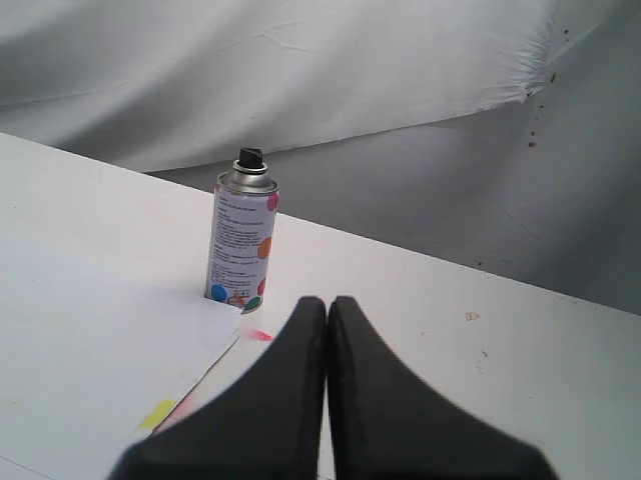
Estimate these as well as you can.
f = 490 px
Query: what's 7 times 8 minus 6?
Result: it's 50, since 7 times 8 is 56 and taking away 6 leaves 50.
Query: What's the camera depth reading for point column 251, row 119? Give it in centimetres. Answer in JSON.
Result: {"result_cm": 100.2}
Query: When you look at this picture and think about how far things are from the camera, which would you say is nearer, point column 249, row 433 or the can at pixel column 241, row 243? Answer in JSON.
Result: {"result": "point column 249, row 433"}
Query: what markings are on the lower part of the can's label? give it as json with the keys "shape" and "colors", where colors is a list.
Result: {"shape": "round spots", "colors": ["pink", "orange", "green", "blue"]}
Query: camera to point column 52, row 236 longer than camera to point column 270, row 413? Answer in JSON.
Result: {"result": true}
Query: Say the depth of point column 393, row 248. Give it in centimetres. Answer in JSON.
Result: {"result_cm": 70.6}
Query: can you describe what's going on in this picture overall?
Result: a spray can with a black nozzle stands on a white surface, with a pale, wrinkled sheet or curtain behind it. a dark gripper pokes in from the bottom, and there are some pink and yellow marks on the surface near it.
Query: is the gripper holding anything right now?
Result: no, it doesn't look like it's holding anything.
